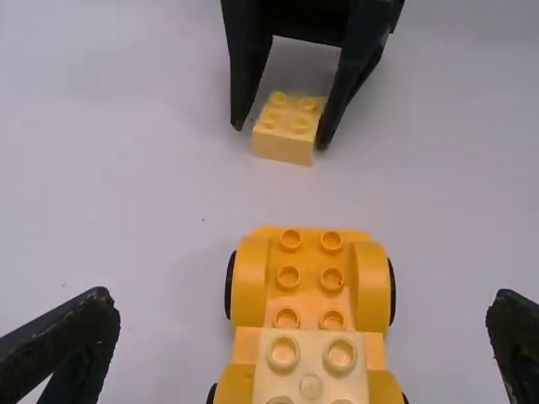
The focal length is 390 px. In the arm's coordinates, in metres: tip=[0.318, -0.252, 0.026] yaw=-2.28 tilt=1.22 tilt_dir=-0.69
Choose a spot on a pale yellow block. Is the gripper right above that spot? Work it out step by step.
Pale yellow block: pixel (312, 369)
Where the gripper would land: (304, 347)
Gap right in the picture ≈ 0.002 m
Gap up in the picture ≈ -0.006 m
Picture right, in the arm's axes = (cos(yaw), sin(yaw)) = (cos(-2.28), sin(-2.28)) = (-0.651, -0.759)
Picture up, in the arm's axes = (-sin(yaw), cos(yaw)) = (0.759, -0.651)
Move = gap right * picture right + gap up * picture up = 0.002 * (-0.651, -0.759) + (-0.006) * (0.759, -0.651) = (-0.006, 0.002) m
Target = tip + move = (0.318, -0.252) + (-0.006, 0.002) = (0.312, -0.250) m
Distance to move = sqrt((-0.006)^2 + 0.002^2) = 0.006 m
Lined up (within 0.02 m)? 0.006 < 0.02, so yes
